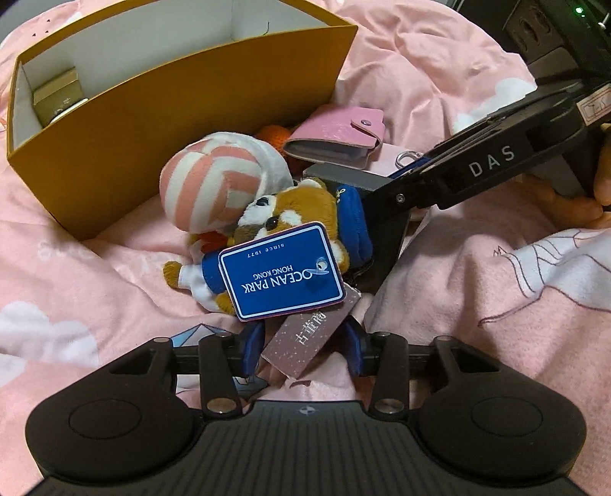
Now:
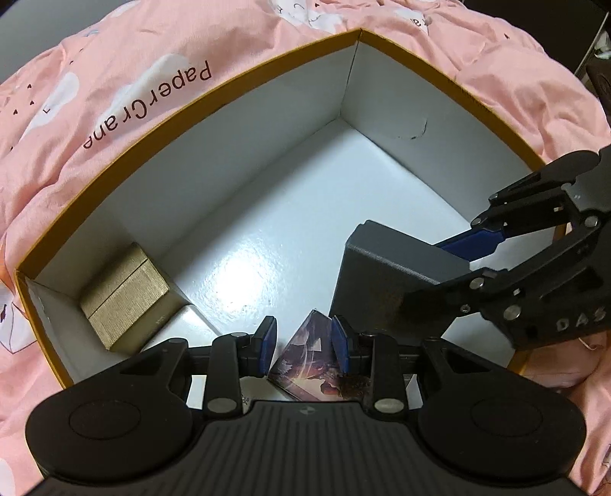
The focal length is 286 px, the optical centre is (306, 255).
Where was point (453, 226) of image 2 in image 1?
hidden
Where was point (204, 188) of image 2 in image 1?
[118, 53]
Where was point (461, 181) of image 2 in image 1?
hidden
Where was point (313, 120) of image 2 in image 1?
[202, 33]
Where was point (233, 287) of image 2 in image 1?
hidden
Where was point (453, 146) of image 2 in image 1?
hidden
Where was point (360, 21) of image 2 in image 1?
out of view
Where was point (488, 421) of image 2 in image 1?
on the gripper
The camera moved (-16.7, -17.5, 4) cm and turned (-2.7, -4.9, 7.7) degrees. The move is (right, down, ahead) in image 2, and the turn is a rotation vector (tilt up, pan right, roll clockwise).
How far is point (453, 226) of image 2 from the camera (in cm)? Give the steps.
Match in image 1: hidden, so can't triangulate
Estimated depth ≈ 25.2 cm
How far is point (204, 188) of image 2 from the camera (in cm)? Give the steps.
Match in image 1: (118, 53)
Lens distortion: too large to triangulate
Estimated depth ≈ 19.1 cm
